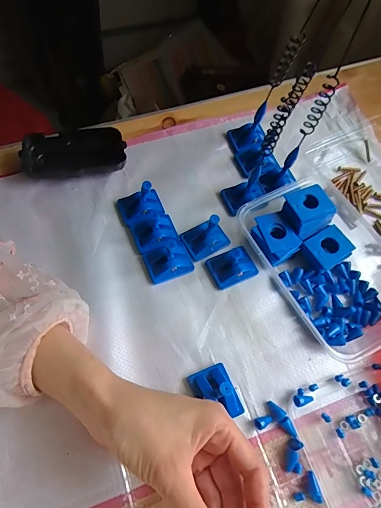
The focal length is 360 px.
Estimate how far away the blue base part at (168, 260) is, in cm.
35.8
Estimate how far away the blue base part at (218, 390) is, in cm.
30.5
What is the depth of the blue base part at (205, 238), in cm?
35.9
